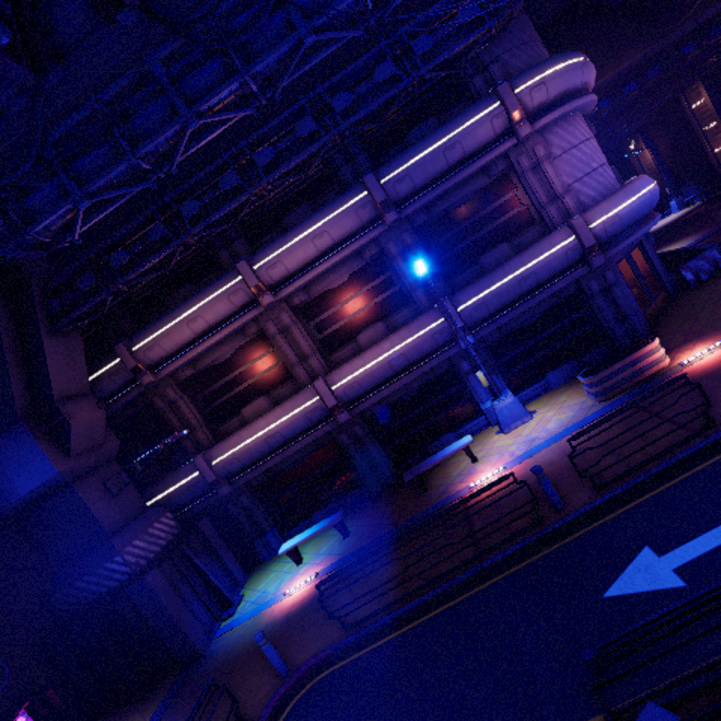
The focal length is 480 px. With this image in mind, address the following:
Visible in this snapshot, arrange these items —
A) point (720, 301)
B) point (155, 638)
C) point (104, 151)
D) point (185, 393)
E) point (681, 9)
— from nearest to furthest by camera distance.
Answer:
point (104, 151) → point (155, 638) → point (720, 301) → point (185, 393) → point (681, 9)

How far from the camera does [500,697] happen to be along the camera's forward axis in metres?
6.51

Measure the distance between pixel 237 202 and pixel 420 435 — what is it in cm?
982

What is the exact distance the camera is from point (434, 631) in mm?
8714

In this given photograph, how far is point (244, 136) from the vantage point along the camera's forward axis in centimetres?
1635

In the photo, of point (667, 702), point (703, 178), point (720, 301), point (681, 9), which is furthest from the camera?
point (703, 178)

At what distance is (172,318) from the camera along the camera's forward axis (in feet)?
54.6

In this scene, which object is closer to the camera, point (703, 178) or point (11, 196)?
point (11, 196)

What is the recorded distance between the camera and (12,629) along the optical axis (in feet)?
44.6

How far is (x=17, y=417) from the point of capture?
13.8 m

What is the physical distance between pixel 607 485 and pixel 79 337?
15.5 metres

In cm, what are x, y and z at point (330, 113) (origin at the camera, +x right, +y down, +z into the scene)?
(-75, -647, 1308)

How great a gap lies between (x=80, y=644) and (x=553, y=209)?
1950 cm

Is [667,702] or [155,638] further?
[155,638]

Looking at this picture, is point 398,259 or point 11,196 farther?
point 398,259

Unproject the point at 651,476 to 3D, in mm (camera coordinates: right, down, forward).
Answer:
(5567, 2226, 8779)

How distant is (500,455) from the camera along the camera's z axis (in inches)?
550

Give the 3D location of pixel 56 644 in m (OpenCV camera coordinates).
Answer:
(-8.60, 8.12, 13.89)

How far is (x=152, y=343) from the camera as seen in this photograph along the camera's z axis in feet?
55.0

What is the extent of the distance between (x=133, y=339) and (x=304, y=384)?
5953 millimetres

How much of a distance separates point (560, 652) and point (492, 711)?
1258mm

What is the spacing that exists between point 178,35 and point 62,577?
1435cm

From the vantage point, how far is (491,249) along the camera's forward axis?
53.9 ft
